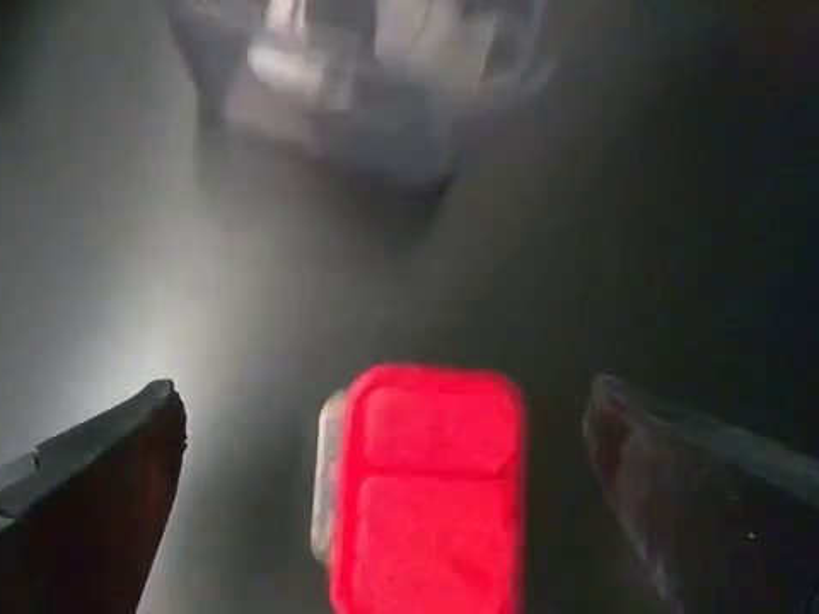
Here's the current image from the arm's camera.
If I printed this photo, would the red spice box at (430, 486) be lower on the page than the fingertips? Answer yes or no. Yes.
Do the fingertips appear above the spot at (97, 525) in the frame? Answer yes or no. Yes.
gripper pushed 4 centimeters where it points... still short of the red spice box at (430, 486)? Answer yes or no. No.
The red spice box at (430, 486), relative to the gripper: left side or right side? Right.
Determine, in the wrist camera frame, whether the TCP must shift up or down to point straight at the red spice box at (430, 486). That's a move down.
